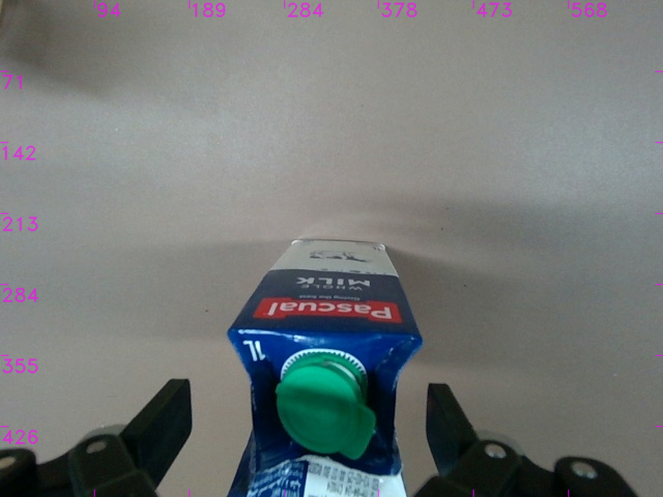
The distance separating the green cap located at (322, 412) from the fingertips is 37 millimeters.
